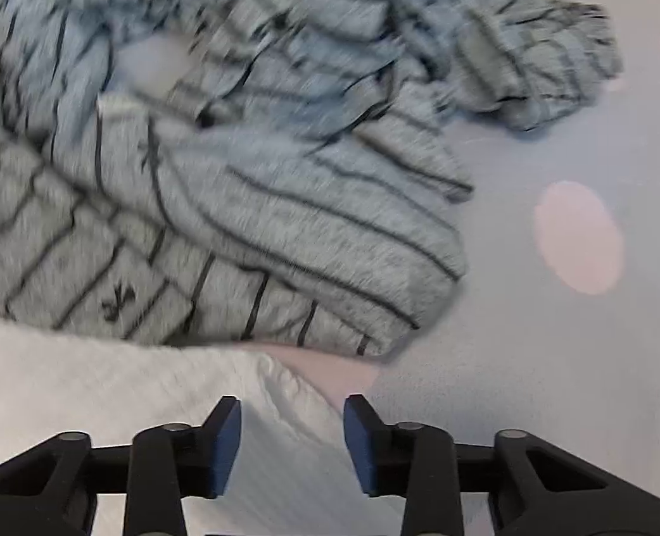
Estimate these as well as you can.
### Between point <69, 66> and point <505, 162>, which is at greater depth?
point <505, 162>

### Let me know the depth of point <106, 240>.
roughly 181 millimetres

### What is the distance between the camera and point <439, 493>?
roughly 75 millimetres

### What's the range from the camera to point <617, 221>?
roughly 269 millimetres

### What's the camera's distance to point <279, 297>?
roughly 200 millimetres

